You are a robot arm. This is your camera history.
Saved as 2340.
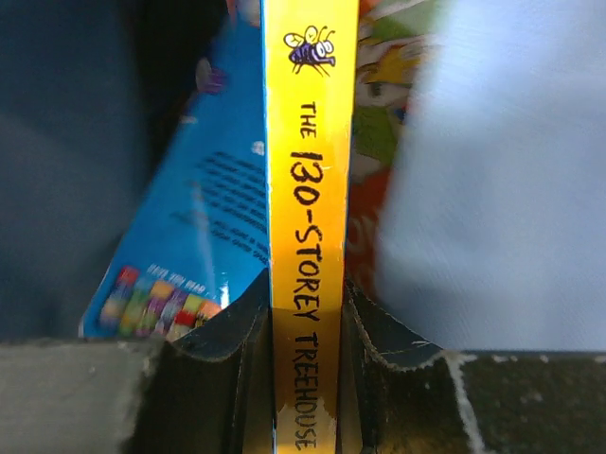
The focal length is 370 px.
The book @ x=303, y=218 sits 9.3 centimeters from the camera.
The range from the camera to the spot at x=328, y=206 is 9.2 centimeters.
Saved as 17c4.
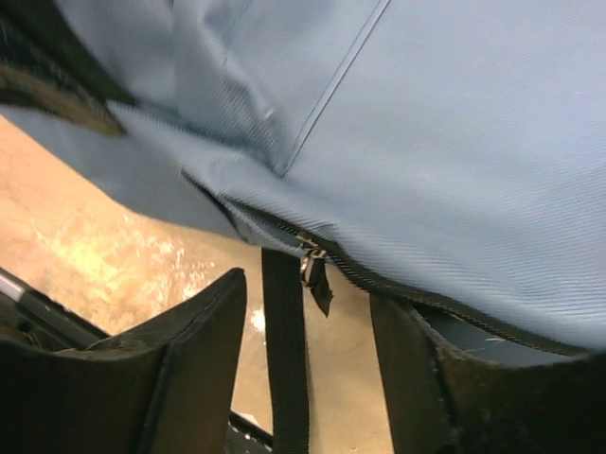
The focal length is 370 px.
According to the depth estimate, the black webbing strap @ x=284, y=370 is 23.3 centimeters from the camera.
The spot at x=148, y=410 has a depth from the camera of 6.1 centimeters.
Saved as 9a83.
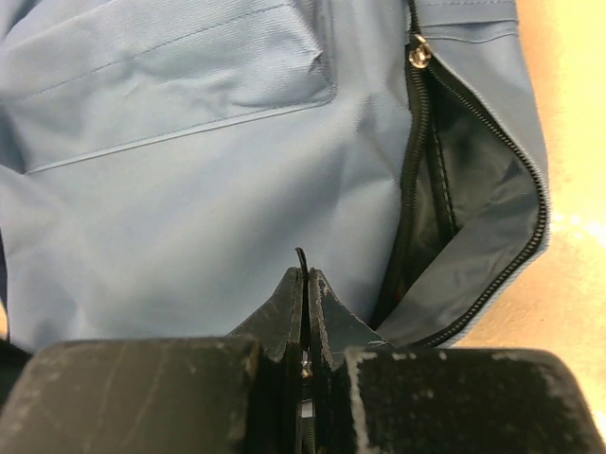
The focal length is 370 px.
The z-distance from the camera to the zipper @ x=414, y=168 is 17.8 centimeters.
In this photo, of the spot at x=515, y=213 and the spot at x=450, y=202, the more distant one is the spot at x=450, y=202.
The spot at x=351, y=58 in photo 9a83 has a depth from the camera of 16.6 centimeters.
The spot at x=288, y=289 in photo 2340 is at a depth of 9.8 centimeters.
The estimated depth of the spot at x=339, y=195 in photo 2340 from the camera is 9.1 centimeters.
